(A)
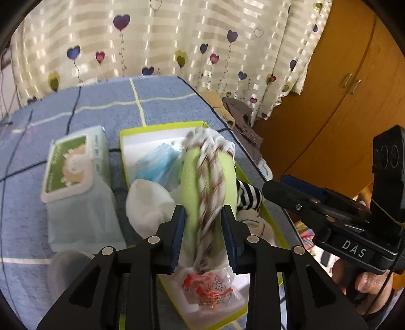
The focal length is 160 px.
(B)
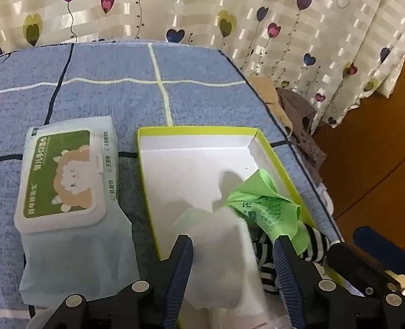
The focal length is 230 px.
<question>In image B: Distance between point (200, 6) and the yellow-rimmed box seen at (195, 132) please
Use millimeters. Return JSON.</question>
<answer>{"answer_mm": 411}</answer>
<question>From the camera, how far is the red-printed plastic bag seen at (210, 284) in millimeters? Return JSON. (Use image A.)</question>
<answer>{"answer_mm": 121}</answer>
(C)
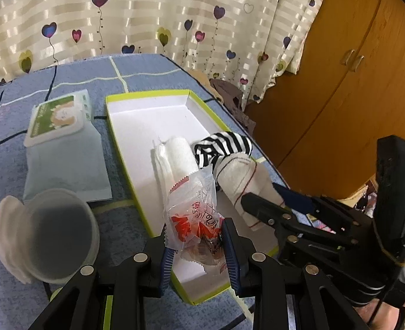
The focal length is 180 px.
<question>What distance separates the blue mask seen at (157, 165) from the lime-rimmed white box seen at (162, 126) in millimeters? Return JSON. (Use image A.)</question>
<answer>{"answer_mm": 97}</answer>
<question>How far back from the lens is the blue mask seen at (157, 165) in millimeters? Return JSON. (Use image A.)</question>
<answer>{"answer_mm": 177}</answer>
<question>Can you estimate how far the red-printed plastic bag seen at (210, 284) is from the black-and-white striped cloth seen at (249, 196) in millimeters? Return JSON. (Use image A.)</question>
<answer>{"answer_mm": 114}</answer>
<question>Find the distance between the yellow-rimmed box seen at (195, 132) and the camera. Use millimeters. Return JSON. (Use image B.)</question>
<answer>{"answer_mm": 263}</answer>
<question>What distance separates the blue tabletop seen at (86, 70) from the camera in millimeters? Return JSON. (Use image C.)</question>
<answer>{"answer_mm": 333}</answer>
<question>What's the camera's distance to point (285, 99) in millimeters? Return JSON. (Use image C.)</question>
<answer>{"answer_mm": 855}</answer>
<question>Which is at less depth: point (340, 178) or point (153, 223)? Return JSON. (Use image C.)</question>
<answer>{"answer": "point (153, 223)"}</answer>
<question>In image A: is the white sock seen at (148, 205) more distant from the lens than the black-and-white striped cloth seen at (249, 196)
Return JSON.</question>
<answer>{"answer": false}</answer>
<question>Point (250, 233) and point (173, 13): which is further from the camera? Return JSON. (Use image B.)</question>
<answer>{"answer": "point (173, 13)"}</answer>
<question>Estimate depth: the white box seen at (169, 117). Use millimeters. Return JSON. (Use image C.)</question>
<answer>{"answer_mm": 288}</answer>
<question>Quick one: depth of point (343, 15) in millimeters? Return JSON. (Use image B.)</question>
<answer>{"answer_mm": 521}</answer>
